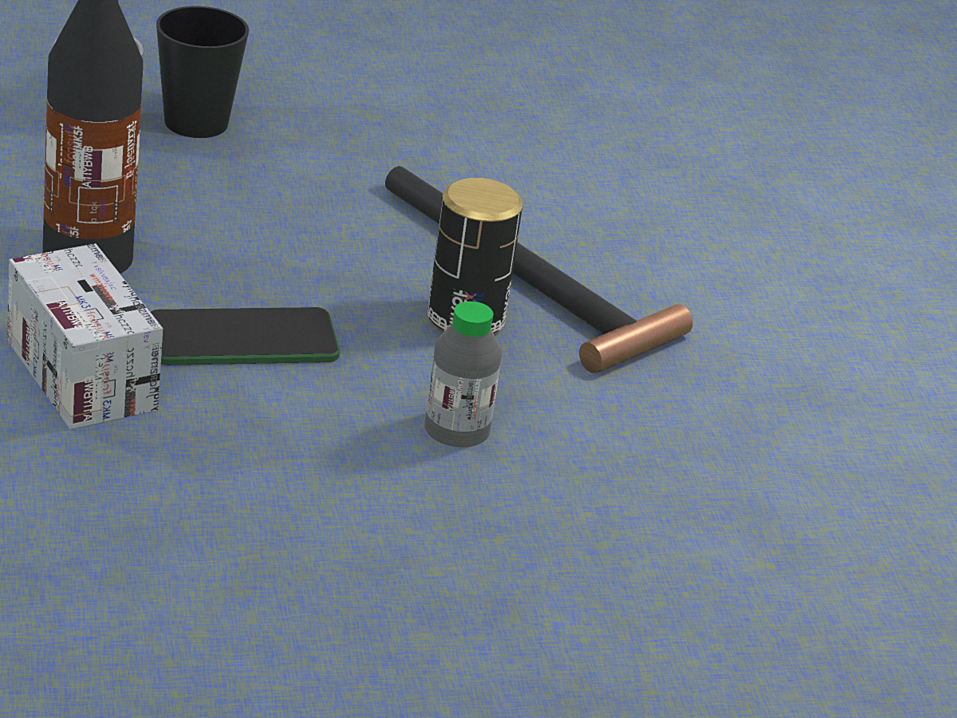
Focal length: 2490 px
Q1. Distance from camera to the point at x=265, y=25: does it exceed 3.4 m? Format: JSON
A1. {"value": false}

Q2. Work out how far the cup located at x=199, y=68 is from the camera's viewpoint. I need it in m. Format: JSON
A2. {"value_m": 2.26}

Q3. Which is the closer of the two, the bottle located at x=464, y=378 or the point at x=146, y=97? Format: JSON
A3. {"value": "bottle located at x=464, y=378"}

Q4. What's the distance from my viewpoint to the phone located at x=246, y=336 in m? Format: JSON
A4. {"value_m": 2.03}

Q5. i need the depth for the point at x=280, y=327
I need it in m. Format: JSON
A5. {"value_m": 2.04}

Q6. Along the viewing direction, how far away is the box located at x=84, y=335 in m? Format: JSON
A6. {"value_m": 1.87}

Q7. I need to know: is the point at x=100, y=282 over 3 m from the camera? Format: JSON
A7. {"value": false}

